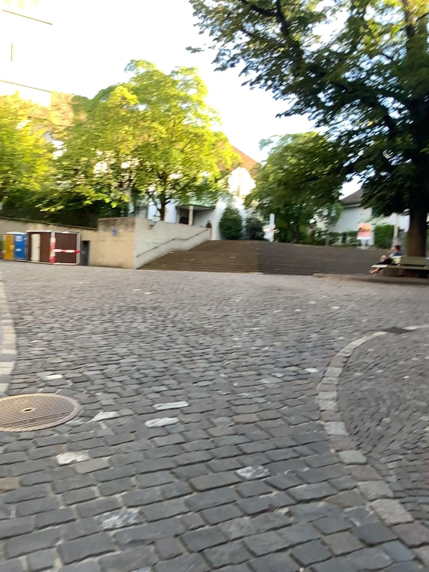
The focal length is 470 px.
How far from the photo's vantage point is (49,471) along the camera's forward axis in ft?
8.46

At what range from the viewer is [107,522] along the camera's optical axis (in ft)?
7.09

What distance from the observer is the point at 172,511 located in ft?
7.47

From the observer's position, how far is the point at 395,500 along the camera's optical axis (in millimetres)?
2477

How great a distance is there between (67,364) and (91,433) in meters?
1.59

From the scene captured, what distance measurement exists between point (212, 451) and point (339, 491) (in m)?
0.78

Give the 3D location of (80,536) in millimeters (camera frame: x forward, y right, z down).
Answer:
(2059, -578, 1113)

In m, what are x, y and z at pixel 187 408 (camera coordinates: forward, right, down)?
(3.56, -0.19, 0.97)

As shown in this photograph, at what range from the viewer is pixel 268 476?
105 inches

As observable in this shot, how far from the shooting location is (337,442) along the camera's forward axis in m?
3.16

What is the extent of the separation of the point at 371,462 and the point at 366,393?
1.25m

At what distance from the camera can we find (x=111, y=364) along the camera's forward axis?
15.0 ft

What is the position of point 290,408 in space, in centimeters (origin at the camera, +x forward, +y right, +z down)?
(372, 60, 101)

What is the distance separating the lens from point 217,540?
6.84 ft

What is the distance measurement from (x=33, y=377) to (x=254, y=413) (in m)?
1.96

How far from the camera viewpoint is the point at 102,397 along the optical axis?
146 inches
